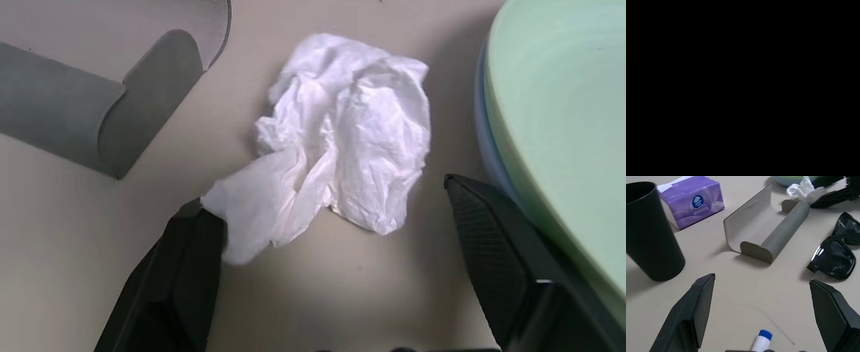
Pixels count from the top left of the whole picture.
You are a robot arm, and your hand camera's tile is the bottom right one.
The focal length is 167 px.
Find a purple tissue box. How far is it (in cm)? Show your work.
Position in the image: (693, 201)
Endpoints: (684, 180), (701, 219)
Apparent size = √((701 − 684)² + (219 − 180)²) = 43 px
Physical size ≈ 8.7 cm
Depth = focal length × physical size ÷ apparent size = 167 × 8.7 ÷ 43 = 33.8 cm
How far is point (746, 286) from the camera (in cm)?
23.0
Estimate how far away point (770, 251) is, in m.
0.237
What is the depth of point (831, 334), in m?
0.091
